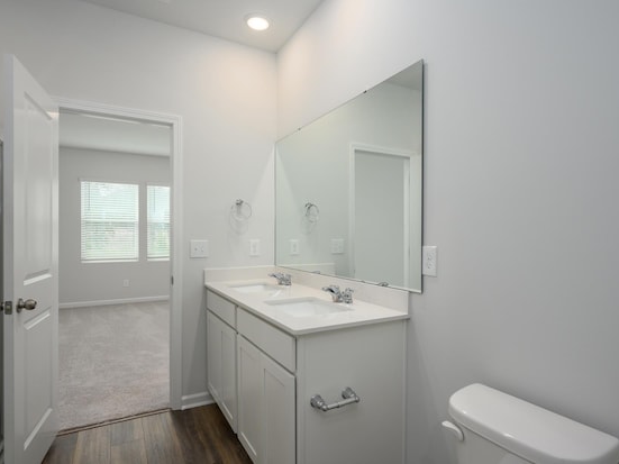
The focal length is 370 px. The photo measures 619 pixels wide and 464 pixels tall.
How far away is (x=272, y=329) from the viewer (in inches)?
64.1

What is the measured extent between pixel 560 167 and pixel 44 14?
9.70 feet

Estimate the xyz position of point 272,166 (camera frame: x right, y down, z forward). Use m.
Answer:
(-0.30, -0.53, 3.06)

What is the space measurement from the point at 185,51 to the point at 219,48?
256 mm

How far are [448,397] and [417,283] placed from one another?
1.54ft

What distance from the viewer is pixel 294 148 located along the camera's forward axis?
2801mm

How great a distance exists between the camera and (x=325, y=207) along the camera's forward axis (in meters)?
2.49

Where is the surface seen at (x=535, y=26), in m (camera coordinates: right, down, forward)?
(0.73, -0.66, 1.18)

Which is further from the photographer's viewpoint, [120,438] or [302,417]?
[120,438]

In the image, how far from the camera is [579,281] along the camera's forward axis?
106cm

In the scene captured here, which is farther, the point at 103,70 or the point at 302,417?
the point at 103,70

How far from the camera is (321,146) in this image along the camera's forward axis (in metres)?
2.47

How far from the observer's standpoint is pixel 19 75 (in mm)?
1698

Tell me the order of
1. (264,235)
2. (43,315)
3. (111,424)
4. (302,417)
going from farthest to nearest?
(264,235), (111,424), (43,315), (302,417)

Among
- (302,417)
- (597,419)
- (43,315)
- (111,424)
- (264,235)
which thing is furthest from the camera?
(264,235)

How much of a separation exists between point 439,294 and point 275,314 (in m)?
0.72

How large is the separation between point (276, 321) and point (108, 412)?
1824mm

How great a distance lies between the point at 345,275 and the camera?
7.15 ft

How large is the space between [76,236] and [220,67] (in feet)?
15.6

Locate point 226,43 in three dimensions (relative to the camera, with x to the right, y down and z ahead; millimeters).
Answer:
(-639, -1458, 2891)

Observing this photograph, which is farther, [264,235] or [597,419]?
[264,235]

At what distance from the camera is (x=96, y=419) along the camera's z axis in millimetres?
2496

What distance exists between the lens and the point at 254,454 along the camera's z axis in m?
1.84
